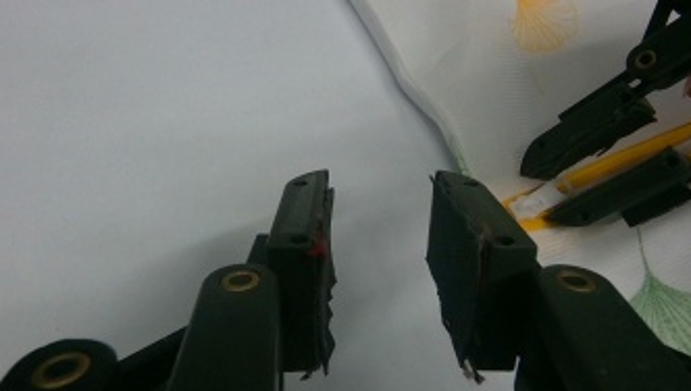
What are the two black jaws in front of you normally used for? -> They are normally used for gripping and holding objects.
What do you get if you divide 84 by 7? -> Dividing 84 by 7 gives 12.
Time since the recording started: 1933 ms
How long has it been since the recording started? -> 1933 ms
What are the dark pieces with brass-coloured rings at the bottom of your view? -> They are the jaws and linkages of a robot gripper.
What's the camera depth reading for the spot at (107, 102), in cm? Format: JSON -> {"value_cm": 16.0}
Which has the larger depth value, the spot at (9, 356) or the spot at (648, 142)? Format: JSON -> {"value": "spot at (648, 142)"}
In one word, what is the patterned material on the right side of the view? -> Cloth
